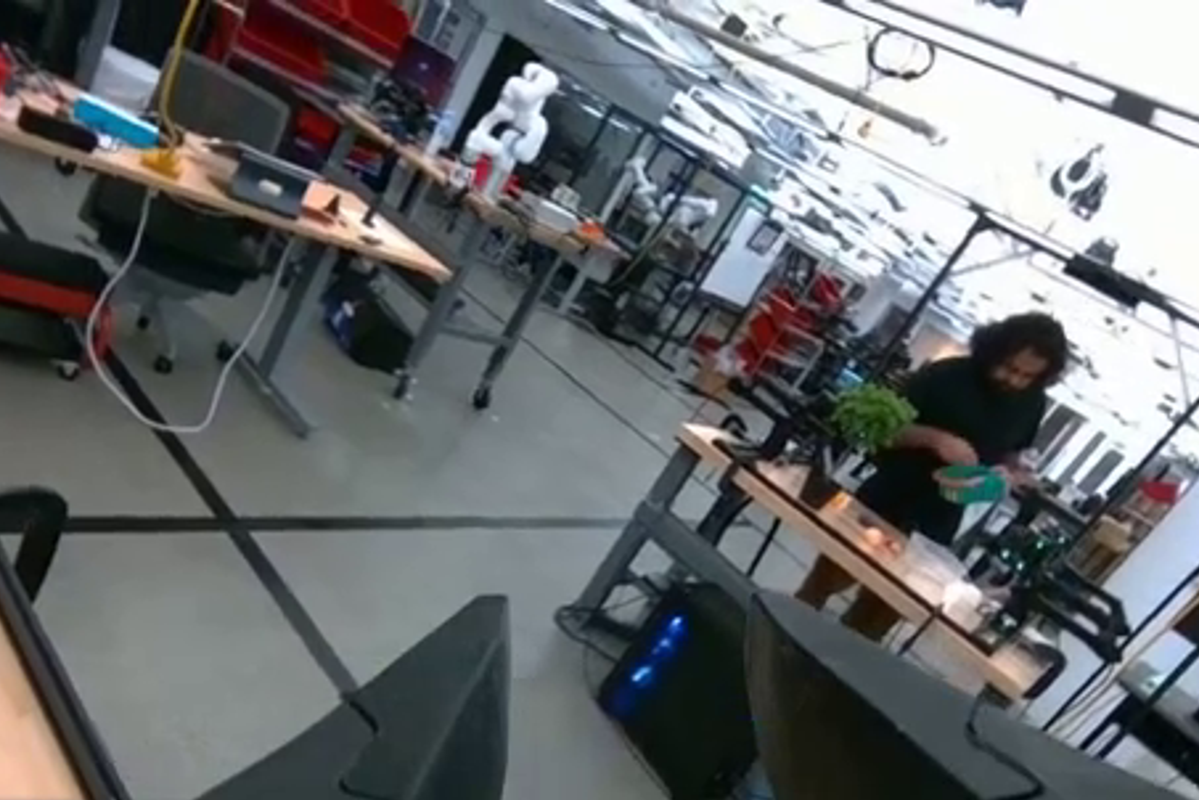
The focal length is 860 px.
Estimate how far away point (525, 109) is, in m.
3.642
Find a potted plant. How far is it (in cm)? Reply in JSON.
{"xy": [872, 411], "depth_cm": 264.5}
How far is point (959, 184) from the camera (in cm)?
471.2
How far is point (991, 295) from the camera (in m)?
4.278
